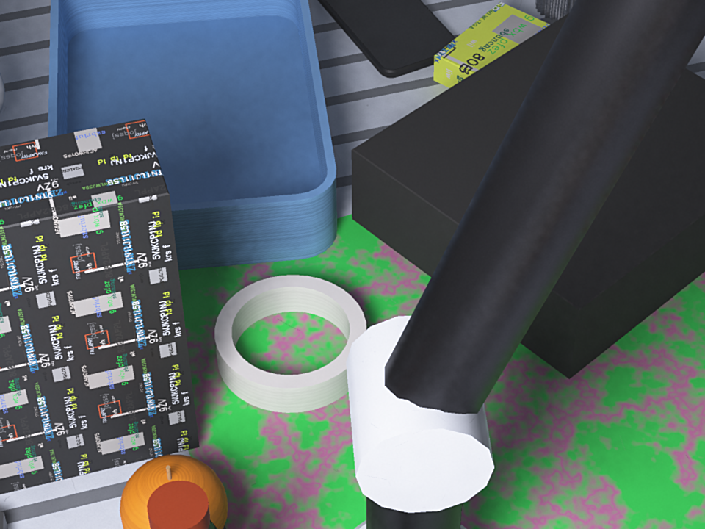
the surface at <571, 15> or the bin at pixel <209, 115> nearer to camera
The surface at <571, 15>

Am I right that the surface at <275, 132> is closer to the camera than the surface at <161, 339>, or not?
Nope

What's the range from the camera to the surface at <367, 137>?
46.7 in

The surface at <428, 200> vs the surface at <131, 14>, which is nearer the lens?
The surface at <428, 200>

How far away does the surface at <525, 31> sit from the point where this was shot?
48.6 in

Estimate how far the bin at pixel <209, 115> lies from the surface at <571, 15> in the physical scene.
24.1 in

what's the real distance the surface at <275, 132> to the surface at <131, 14>
7.0 in

